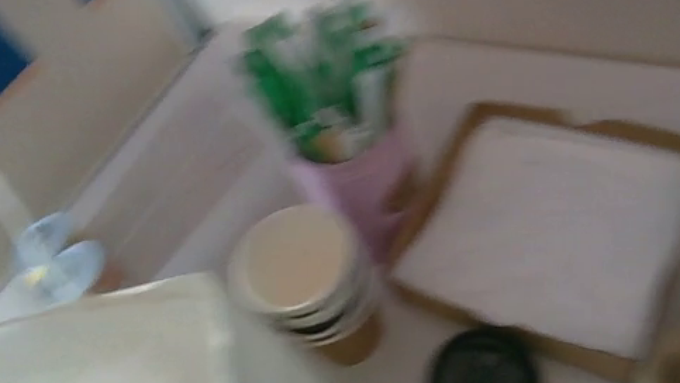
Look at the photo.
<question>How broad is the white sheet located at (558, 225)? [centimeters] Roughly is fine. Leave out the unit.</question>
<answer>20</answer>
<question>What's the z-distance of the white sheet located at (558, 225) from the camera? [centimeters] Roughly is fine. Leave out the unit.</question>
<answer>49</answer>
